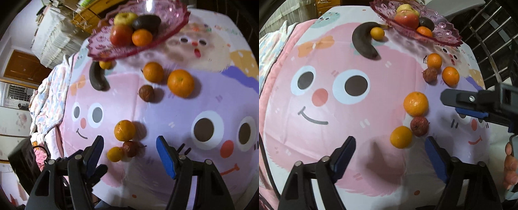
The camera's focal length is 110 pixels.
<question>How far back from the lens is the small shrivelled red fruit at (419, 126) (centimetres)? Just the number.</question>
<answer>15.8</answer>
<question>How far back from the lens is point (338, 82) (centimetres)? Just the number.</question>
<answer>17.3</answer>
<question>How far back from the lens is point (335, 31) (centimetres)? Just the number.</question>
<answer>20.6</answer>
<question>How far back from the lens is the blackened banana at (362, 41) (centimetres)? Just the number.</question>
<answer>18.2</answer>
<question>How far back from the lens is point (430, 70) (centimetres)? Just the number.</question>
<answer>18.9</answer>
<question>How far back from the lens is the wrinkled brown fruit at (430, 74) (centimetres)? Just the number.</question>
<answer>19.0</answer>
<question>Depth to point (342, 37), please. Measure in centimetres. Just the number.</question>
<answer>20.5</answer>
